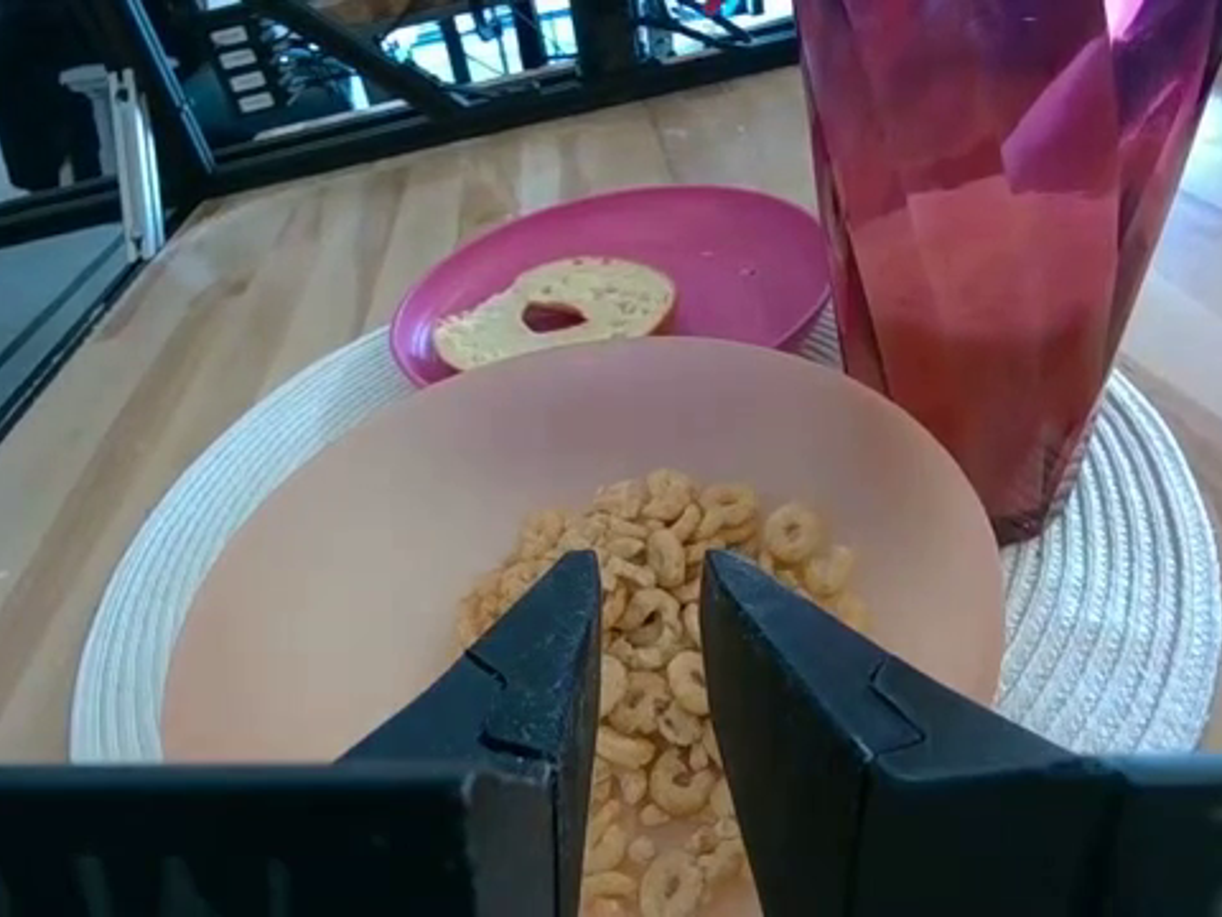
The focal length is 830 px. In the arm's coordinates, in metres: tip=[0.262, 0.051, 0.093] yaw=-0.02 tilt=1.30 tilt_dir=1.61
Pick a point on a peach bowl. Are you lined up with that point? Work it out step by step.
Peach bowl: pixel (319, 635)
Going straight down, the gripper lands: below the picture
Offset right in the picture ≈ -0.094 m
Offset up in the picture ≈ 0.065 m
Picture right, in the arm's axes = (cos(yaw), sin(yaw)) = (cos(-0.02), sin(-0.02)) = (1.000, -0.020)
Picture up, in the arm's axes = (-sin(yaw), cos(yaw)) = (0.020, 1.000)
Move = offset right · picture right + offset up · picture up = -0.094 · (1.000, -0.020) + 0.065 · (0.020, 1.000) = (-0.093, 0.067) m
Target = tip + move = (0.262, 0.051) + (-0.093, 0.067) = (0.169, 0.118) m
Length of the move = √((-0.093)² + 0.067²) = 0.115 m
Lined up (within 0.02 m)? 0.115 ≥ 0.02, so no
